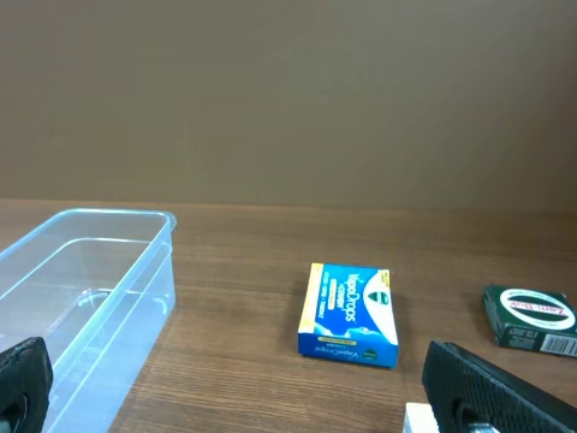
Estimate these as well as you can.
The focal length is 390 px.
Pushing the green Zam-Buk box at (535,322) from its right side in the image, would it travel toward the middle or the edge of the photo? The middle
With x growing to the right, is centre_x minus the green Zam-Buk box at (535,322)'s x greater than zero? No
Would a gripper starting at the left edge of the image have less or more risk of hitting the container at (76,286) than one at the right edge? More
